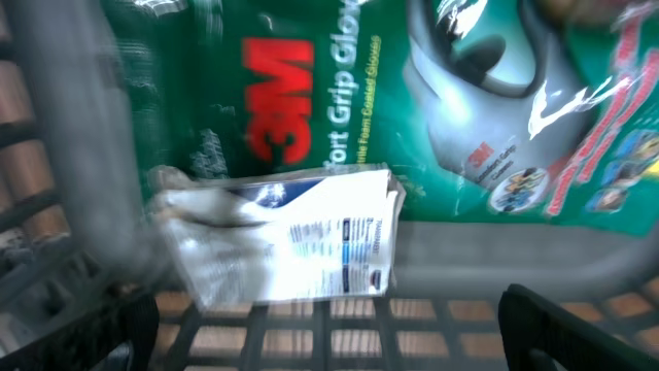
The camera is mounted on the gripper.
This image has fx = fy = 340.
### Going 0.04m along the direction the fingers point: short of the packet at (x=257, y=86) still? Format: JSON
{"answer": true}

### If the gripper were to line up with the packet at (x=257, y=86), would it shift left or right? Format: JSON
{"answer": "left"}

